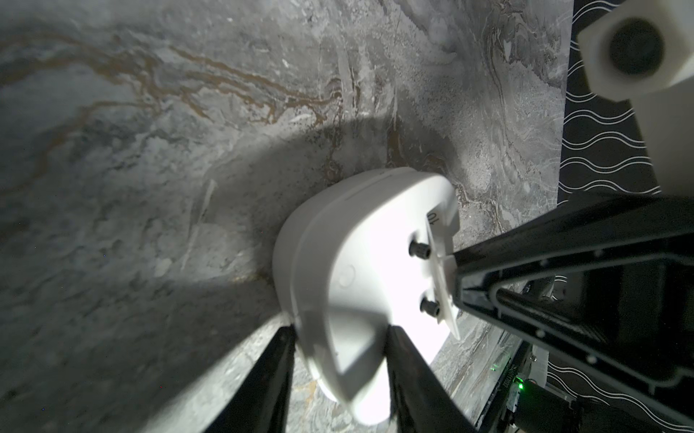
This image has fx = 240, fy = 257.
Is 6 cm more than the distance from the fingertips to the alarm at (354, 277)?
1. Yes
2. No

1

